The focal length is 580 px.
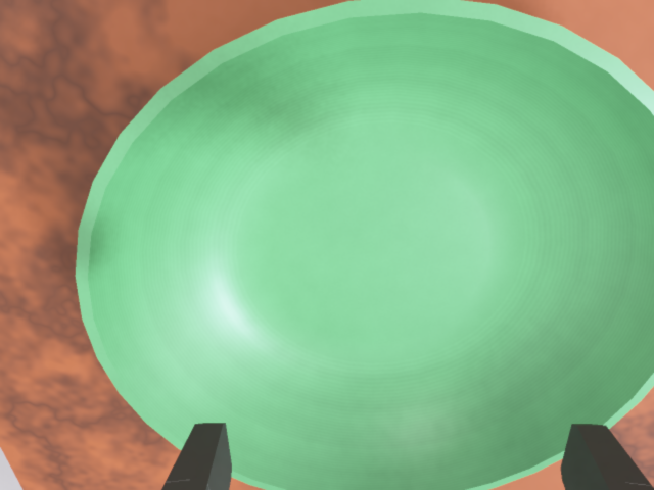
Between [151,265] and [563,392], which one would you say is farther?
[563,392]

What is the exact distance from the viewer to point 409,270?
0.589ft

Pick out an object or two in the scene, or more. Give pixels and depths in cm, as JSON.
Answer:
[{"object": "bowl", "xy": [381, 247], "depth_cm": 17.5}]

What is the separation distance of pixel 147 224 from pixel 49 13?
2.24 inches

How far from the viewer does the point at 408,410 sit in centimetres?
20.1

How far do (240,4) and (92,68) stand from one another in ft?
0.140

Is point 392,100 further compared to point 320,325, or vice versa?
point 320,325

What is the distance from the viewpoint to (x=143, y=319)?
6.52 inches

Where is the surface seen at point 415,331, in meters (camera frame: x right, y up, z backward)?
(0.030, -0.029, -0.193)

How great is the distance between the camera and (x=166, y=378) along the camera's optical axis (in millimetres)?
175

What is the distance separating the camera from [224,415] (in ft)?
0.614

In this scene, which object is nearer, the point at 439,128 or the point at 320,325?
the point at 439,128

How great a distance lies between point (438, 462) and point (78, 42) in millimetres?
169

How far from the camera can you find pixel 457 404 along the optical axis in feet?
0.648

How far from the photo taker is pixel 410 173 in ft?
0.530

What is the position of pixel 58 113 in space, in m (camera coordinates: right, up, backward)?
(-0.073, 0.036, -0.156)

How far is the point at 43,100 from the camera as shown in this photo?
0.154m

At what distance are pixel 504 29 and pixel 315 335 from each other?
116 mm
